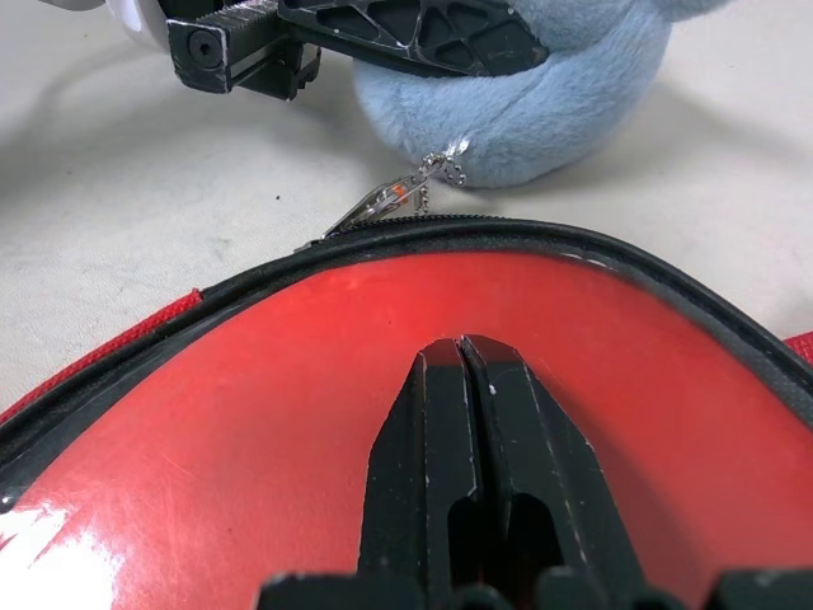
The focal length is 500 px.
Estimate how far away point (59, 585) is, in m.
0.09
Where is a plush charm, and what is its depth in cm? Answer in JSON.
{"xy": [521, 126], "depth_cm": 12.9}
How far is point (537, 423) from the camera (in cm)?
6.9
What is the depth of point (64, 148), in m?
0.20
